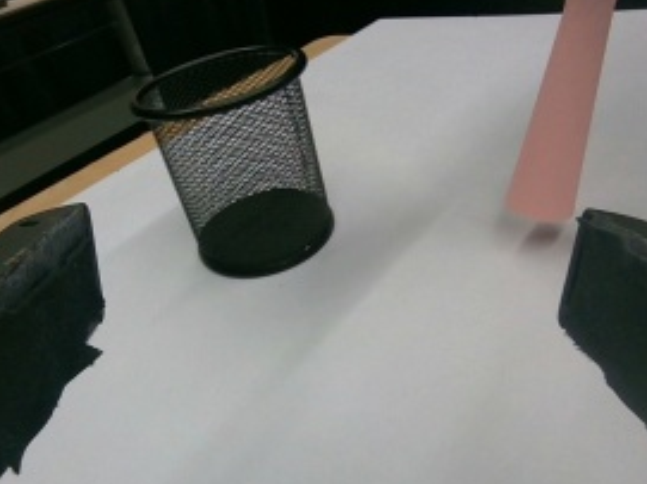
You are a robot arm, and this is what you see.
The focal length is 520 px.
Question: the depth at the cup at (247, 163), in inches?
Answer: 9.7 inches

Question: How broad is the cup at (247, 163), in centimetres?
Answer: 7.5 centimetres

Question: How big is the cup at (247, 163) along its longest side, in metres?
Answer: 0.128 metres

